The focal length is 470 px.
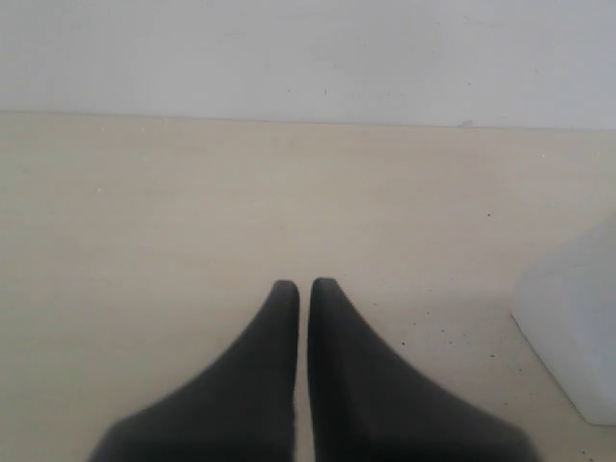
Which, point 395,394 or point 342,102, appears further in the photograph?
point 342,102

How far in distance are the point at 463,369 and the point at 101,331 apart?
0.260 meters

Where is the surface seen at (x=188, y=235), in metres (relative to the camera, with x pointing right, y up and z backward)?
(-0.112, -0.024, -0.446)

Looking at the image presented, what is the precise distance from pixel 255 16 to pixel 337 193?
25.2cm

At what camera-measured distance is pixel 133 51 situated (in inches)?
23.82

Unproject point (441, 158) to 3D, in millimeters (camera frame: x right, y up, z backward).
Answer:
(180, 68, -634)

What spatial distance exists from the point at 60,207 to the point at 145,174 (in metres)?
0.097

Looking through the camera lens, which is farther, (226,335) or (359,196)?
(359,196)

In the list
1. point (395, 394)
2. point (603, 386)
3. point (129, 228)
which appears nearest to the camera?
point (395, 394)

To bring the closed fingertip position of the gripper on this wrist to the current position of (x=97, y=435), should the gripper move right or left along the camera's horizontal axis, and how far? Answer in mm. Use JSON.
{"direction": "left", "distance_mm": 123}

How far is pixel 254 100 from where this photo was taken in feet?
2.168

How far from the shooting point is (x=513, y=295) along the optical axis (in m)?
0.406

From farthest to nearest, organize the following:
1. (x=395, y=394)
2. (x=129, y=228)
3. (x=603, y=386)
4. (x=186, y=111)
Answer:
1. (x=186, y=111)
2. (x=129, y=228)
3. (x=603, y=386)
4. (x=395, y=394)

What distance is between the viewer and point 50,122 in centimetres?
62.9

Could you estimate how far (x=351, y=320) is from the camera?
0.093 metres

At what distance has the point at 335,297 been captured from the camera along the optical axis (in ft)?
0.342

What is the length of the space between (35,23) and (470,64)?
1.864ft

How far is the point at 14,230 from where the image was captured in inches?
17.04

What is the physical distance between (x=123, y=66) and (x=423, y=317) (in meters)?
0.487

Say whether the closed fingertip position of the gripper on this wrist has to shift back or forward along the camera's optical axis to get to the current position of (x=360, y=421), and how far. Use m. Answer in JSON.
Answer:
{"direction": "back", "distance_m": 0.062}

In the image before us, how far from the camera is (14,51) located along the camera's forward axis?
0.592 m

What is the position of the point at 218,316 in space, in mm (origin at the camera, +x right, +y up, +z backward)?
(-68, -82, -362)

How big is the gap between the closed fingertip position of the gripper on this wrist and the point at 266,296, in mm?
268

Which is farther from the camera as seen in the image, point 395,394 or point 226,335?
point 226,335

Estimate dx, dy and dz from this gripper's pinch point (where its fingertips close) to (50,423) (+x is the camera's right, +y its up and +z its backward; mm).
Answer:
(-153, -94, -163)

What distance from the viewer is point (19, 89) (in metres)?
0.620

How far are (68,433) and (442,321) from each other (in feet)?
0.878
